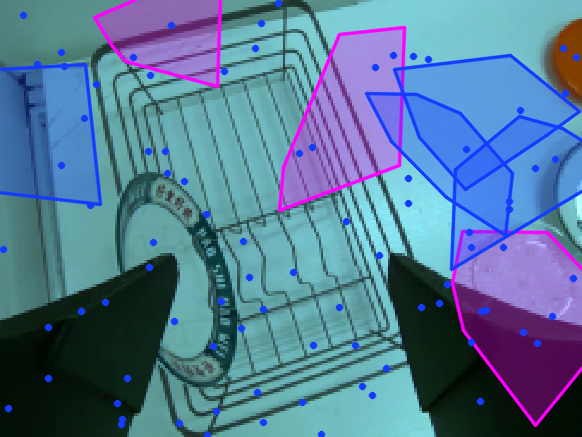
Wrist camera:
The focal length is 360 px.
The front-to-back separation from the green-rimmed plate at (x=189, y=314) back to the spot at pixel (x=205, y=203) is 9 cm.
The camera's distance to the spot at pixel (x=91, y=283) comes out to 43 cm.
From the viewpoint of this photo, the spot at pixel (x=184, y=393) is 40 cm away.
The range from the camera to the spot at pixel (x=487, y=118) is 49 cm.
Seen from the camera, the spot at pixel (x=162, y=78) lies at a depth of 49 cm.
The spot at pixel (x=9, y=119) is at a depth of 47 cm.
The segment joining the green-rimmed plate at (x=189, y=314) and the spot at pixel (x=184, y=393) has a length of 11 cm.
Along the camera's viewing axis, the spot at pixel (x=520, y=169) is 48 cm out.
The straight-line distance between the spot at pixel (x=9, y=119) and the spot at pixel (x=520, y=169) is 69 cm.
